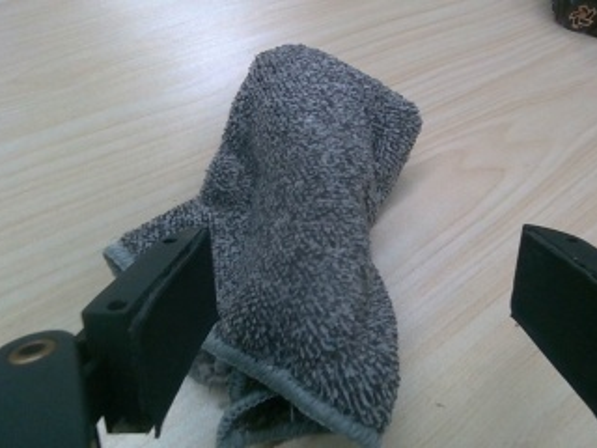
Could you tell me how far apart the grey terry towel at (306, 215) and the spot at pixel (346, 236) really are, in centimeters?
1.4 cm.
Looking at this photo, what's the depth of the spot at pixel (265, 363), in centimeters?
11.4 cm.
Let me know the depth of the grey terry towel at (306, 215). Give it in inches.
4.9 in.
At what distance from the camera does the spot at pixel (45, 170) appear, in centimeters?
19.6 cm.
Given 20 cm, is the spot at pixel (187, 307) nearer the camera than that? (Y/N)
Y.
